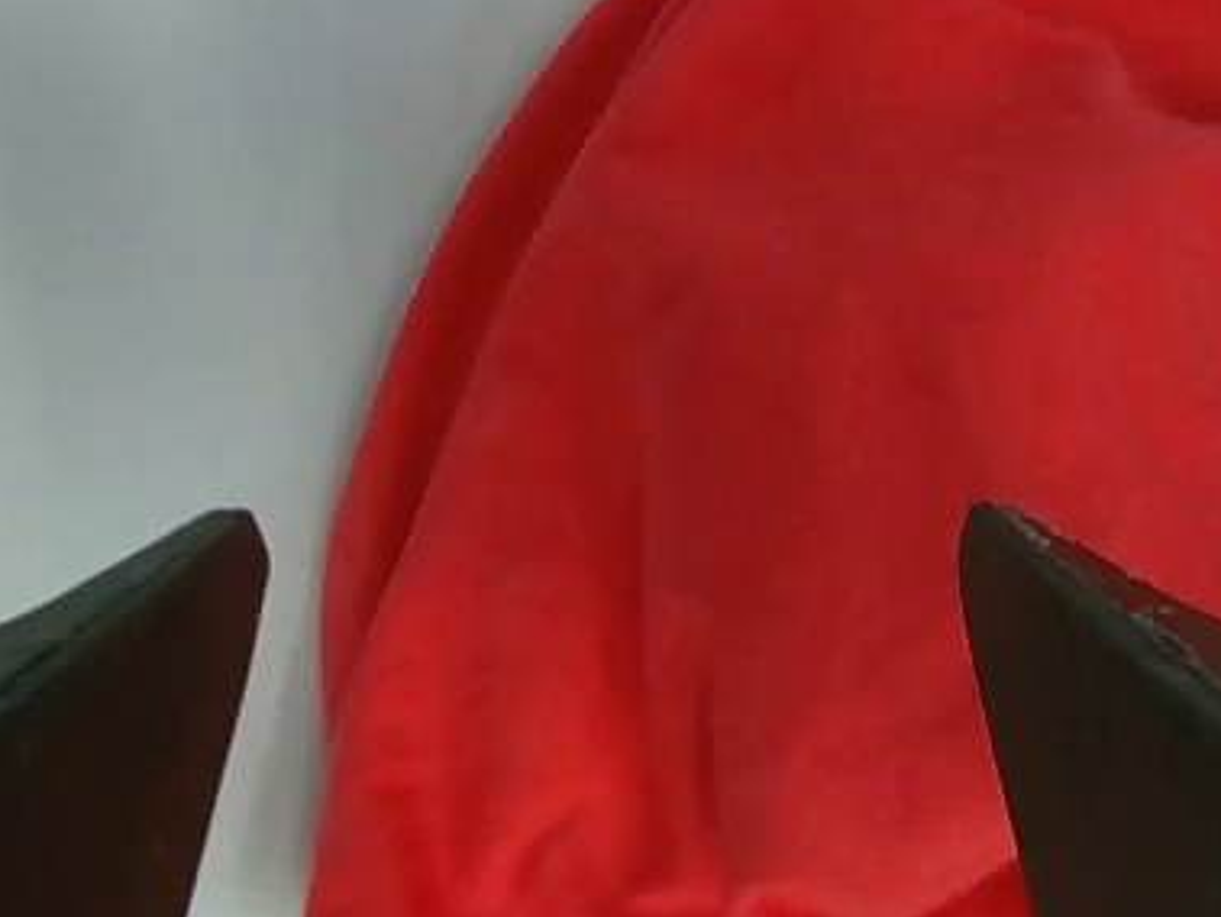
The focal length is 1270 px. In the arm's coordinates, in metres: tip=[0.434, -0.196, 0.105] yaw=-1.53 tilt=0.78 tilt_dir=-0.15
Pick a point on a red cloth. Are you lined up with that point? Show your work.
Red cloth: pixel (967, 172)
Where the gripper would land if it went straight down: (538, 451)
Gap right in the image ≈ 0.075 m
Gap up in the image ≈ 0.047 m
Image right, in the arm's axes = (cos(yaw), sin(yaw)) = (cos(-1.53), sin(-1.53)) = (0.041, -0.999)
Image up, in the arm's axes = (-sin(yaw), cos(yaw)) = (0.999, 0.041)
Move = gap right × image right + gap up × image up = 0.075 × (0.041, -0.999) + 0.047 × (0.999, 0.041) = (0.050, -0.073) m
Goal = tip + move = (0.434, -0.196) + (0.050, -0.073) = (0.484, -0.269) m
Length of the move = √(0.050² + (-0.073)²) = 0.088 m
Lined up (within 0.02 m)? 0.088 ≥ 0.02, so no
